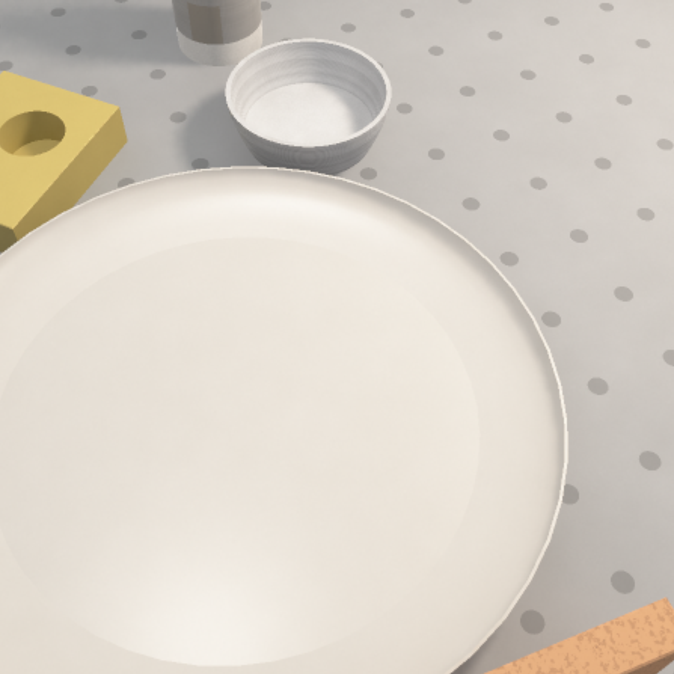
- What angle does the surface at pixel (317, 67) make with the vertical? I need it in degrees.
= 16
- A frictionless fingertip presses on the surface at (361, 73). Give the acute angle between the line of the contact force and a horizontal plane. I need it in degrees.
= 13
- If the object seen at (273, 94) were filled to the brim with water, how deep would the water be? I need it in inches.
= 0.9
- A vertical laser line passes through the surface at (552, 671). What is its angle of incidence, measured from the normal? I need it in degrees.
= 0
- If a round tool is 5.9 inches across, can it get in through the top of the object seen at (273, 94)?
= No
